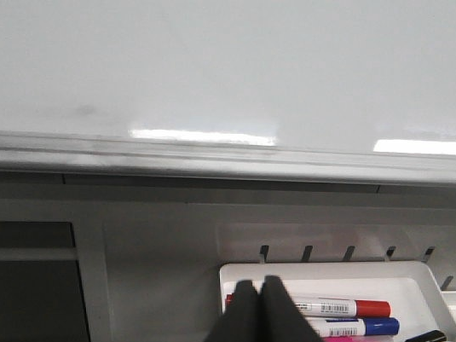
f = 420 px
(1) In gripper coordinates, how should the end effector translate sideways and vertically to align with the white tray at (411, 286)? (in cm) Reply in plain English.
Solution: Aligning the claw with the white tray at (411, 286) in the gripper frame takes 14.9 centimetres to the right and 15.4 centimetres down.
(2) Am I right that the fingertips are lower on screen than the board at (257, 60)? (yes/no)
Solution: Yes.
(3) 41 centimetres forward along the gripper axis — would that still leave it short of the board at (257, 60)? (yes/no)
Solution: No
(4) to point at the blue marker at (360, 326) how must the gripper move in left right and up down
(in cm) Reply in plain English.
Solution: Needs 8.7 centimetres to the right and 16.0 centimetres down to point at the blue marker at (360, 326).
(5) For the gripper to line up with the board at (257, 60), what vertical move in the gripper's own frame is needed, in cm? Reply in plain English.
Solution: That's 5.9 centimetres up, gripper frame.
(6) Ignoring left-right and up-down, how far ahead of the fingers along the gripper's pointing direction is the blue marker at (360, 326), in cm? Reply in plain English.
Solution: 19.7 centimetres more.
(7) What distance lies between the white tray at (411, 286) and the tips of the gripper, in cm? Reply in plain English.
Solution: 33.0 centimetres.
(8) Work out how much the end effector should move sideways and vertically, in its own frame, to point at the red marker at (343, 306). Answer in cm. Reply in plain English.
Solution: The sideways and vertical offset from the gripper's axis to the red marker at (343, 306) is 7.5 centimetres to the right and 15.1 centimetres down.
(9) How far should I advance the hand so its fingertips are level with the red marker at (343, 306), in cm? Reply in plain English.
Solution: 21.3 centimetres from the fingertips.
